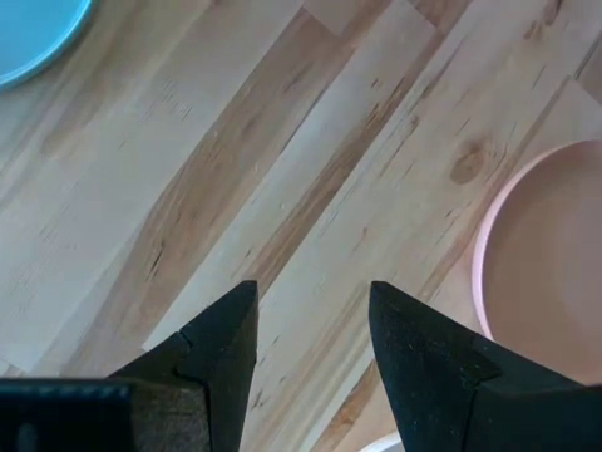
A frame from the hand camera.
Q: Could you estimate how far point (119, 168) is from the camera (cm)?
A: 23.5 centimeters
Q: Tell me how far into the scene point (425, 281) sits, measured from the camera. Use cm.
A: 28.4 centimeters
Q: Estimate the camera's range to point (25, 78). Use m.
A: 0.214 meters
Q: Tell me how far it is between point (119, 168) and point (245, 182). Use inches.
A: 2.9 inches
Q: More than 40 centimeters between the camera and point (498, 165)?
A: nope
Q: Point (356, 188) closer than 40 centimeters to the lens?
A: yep
